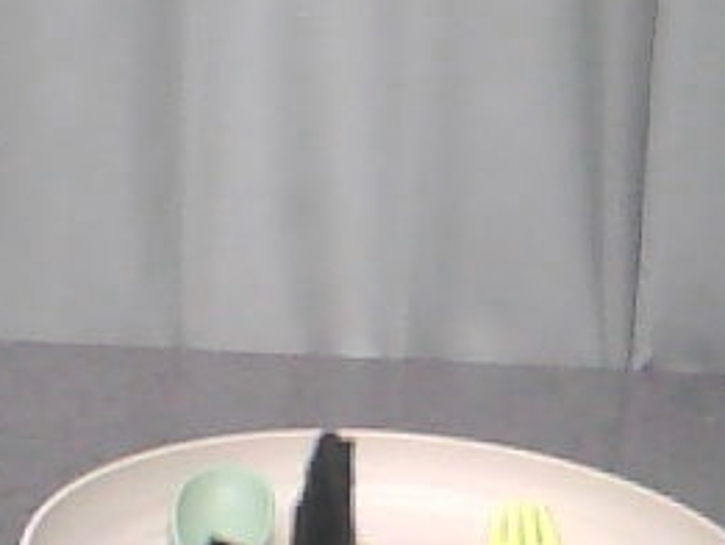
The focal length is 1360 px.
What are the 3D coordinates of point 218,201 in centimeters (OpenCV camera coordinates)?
(-8.0, -3.9, 75.2)

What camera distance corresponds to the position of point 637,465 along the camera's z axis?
0.61m

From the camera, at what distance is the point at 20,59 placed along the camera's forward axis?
72.7cm

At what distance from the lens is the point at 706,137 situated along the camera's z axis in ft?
2.51

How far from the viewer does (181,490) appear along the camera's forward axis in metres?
0.47

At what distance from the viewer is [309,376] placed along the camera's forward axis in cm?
72.9

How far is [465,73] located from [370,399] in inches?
7.46

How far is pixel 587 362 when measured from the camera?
0.79 meters

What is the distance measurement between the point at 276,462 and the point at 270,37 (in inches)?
12.15

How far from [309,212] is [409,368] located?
0.10 m

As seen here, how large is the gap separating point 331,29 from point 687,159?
0.21 m

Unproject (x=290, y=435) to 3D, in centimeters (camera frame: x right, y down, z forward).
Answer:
(-2.7, 6.1, 50.9)

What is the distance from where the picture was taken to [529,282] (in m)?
0.78

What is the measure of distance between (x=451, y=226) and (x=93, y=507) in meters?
0.37

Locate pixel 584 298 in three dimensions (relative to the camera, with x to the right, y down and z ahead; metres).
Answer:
(0.126, 0.015, 0.783)

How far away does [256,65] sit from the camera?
741mm

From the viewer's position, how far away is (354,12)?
741 millimetres
